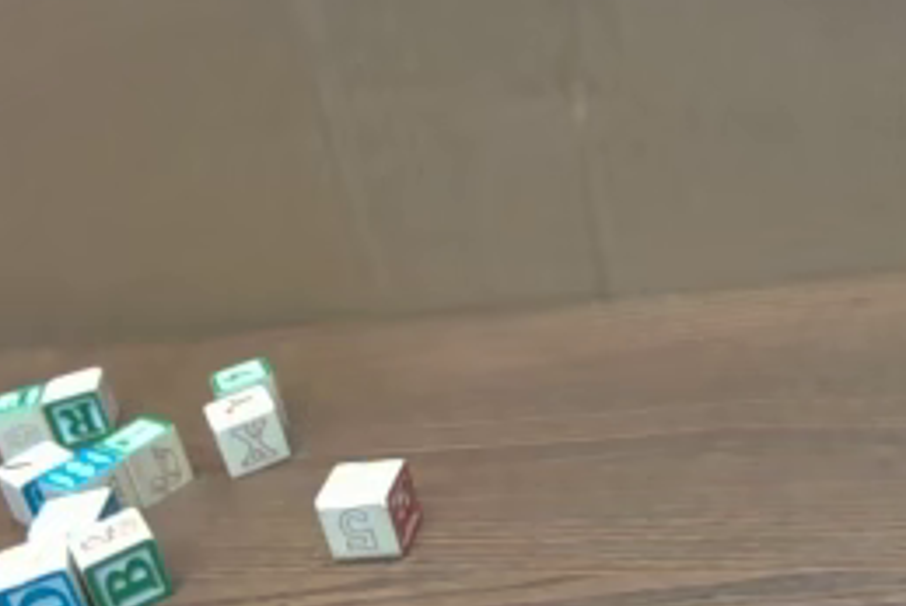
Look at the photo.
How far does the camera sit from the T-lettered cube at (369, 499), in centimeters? 45.4 cm
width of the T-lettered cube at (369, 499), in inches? 1.6 in
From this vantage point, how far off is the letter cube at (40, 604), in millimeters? 456 mm
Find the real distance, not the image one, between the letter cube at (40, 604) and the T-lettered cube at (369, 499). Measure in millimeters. 140 mm
